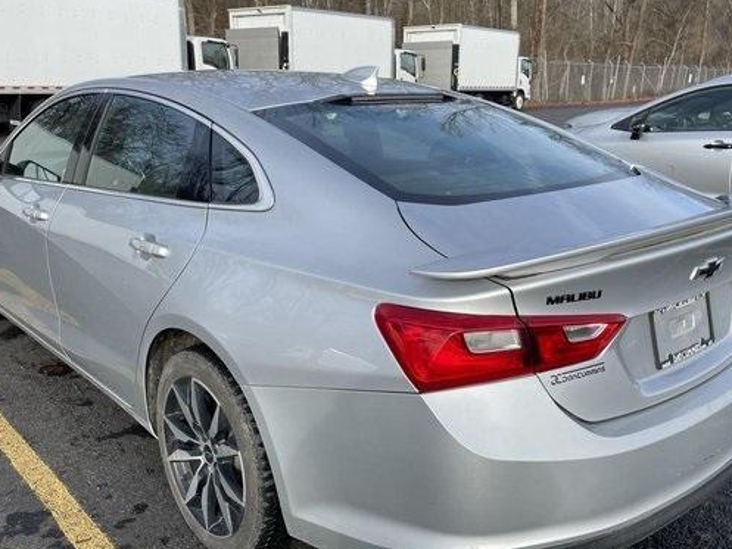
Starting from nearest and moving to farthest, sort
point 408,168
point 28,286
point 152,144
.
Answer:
point 408,168 → point 152,144 → point 28,286

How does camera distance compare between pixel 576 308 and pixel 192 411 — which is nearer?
pixel 576 308

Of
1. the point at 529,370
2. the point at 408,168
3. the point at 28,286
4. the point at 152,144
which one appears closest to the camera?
the point at 529,370

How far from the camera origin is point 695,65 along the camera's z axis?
216 ft

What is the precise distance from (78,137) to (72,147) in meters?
0.06

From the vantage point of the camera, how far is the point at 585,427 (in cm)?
202

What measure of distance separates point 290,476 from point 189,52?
20539 mm

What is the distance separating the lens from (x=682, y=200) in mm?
2741

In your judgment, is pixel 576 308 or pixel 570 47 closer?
pixel 576 308

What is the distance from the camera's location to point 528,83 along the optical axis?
35.4 m

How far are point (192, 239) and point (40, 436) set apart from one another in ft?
4.95

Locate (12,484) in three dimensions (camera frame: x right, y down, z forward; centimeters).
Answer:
(-141, 84, 314)

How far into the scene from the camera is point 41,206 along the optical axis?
359 cm

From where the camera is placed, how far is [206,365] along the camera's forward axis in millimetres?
2524

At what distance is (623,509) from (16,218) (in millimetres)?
3074

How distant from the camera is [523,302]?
77.1 inches

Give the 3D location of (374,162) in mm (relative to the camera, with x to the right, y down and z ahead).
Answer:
(28, -361, 2588)

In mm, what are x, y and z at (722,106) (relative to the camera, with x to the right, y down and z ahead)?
(3106, -1460, 7033)

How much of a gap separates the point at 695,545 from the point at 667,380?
3.02 feet

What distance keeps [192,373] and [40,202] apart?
4.99 feet

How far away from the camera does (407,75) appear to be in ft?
92.8

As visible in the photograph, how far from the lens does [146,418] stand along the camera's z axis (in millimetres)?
3007

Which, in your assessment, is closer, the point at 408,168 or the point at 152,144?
the point at 408,168
